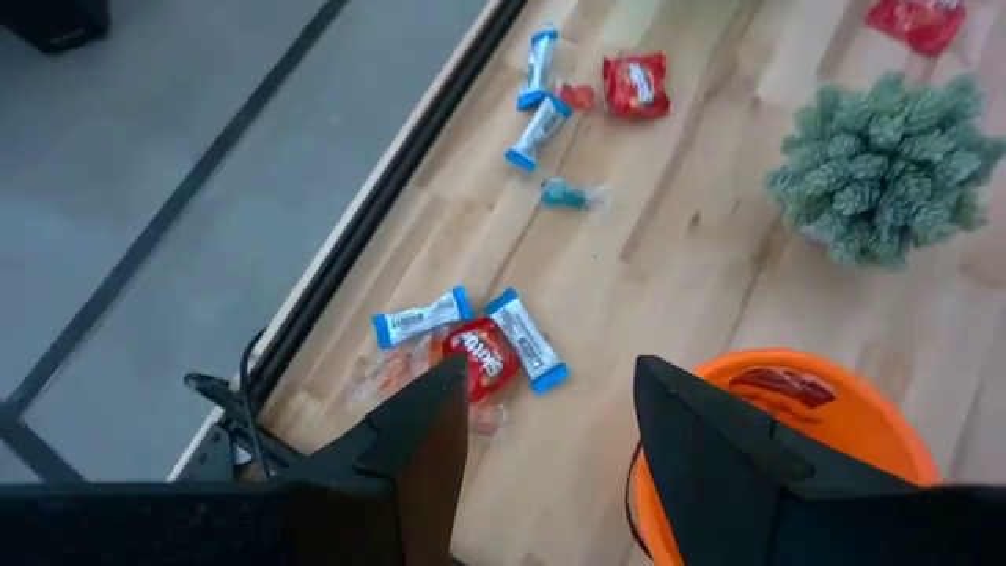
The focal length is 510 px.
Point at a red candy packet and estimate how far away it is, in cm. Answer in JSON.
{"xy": [634, 73], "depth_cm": 52.1}
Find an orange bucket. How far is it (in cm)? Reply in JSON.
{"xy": [805, 390], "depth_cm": 33.5}
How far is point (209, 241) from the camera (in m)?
1.531
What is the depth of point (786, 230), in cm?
46.9
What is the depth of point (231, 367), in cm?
139.4
